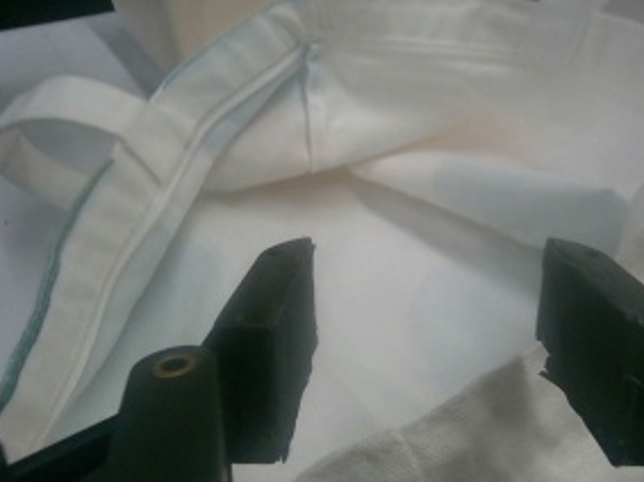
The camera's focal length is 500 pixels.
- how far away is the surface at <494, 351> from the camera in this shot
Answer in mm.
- 213 mm
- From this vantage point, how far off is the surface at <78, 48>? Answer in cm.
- 47.9 cm
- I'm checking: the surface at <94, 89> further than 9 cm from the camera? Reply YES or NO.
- YES
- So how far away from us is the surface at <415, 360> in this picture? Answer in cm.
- 21.3 cm
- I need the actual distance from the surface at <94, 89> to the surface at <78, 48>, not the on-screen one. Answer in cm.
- 31.6 cm
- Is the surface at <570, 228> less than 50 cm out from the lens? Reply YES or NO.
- YES
